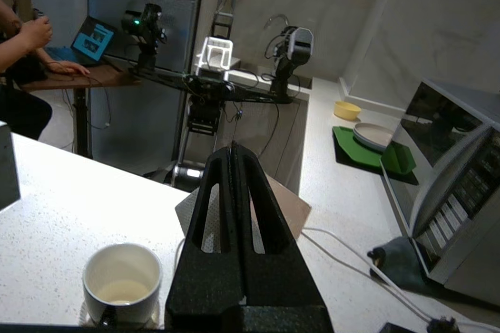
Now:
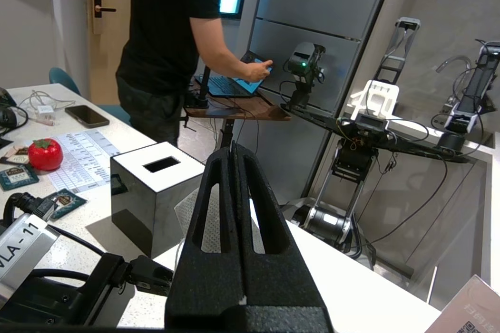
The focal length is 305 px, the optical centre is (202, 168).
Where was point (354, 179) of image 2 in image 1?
[209, 132]
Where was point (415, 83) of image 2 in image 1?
[251, 41]
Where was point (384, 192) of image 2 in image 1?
[239, 141]
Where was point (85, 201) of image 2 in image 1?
out of view
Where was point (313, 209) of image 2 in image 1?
[177, 167]
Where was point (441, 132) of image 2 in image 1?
[269, 79]
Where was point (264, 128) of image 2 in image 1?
[122, 97]
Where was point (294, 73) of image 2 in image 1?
[131, 33]
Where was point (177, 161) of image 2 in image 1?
out of view
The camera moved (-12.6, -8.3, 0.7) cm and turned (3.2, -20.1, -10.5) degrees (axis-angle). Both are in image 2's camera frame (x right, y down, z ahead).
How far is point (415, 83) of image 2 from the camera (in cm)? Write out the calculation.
In image 1: (251, 41)
Lens distortion: too large to triangulate
Depth ≈ 164.7 cm
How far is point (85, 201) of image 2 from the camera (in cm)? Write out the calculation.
In image 1: out of view, so can't triangulate
Depth ≈ 67.4 cm
